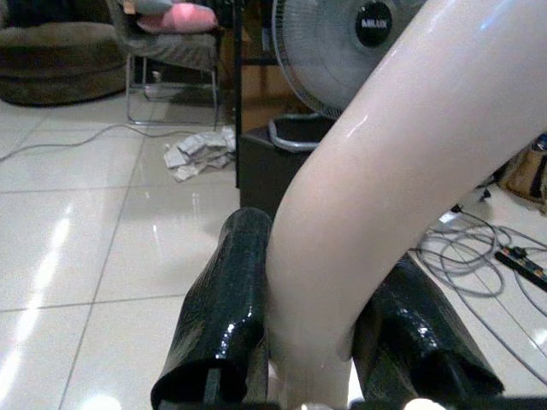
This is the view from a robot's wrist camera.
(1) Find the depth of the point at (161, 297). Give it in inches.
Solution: 34.4
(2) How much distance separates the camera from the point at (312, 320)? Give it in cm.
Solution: 6.3
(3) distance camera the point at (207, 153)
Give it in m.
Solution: 1.336
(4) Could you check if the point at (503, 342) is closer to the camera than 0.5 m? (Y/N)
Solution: N.
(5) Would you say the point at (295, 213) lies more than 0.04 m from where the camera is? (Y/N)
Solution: Y.
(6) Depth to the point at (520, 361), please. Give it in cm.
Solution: 79.5
